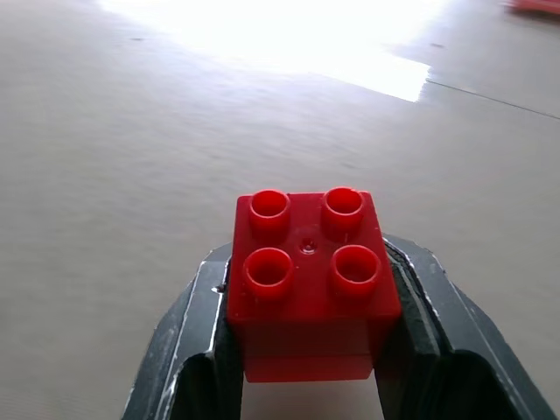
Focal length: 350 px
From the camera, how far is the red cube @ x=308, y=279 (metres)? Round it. It's 0.07 m away.
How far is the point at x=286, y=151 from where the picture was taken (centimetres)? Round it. Roughly 17 cm from the viewpoint.
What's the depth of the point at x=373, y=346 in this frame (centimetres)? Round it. It's 7 cm away.
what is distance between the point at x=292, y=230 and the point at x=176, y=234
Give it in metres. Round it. roughly 0.07 m
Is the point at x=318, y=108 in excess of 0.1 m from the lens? Yes.
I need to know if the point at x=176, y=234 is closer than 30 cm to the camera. Yes.
